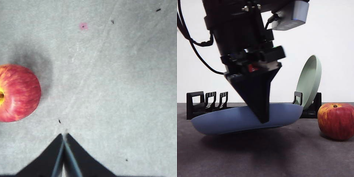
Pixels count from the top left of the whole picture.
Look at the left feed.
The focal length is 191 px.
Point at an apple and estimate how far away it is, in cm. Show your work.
Location: (10, 92)
Endpoints: (2, 65), (17, 120)
Span in pixels = sqrt((17 - 2)^2 + (120 - 65)^2) = 57 px
Physical span: about 7.1 cm
Depth = focal length * physical span / span in pixels = 191 * 7.1 / 57 = 23.8 cm
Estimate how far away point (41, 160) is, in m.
0.09
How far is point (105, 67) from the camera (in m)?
0.25
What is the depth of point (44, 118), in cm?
28.6
